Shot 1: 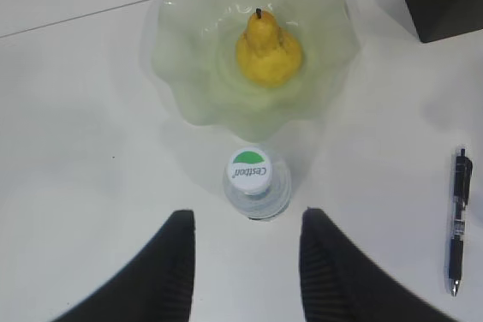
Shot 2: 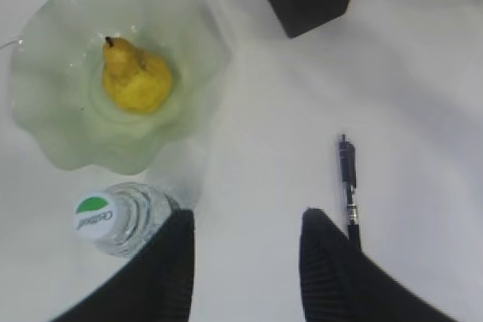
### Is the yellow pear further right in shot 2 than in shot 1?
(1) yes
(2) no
2

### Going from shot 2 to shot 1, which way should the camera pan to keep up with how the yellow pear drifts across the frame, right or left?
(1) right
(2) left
1

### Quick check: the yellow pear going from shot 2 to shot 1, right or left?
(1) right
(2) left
1

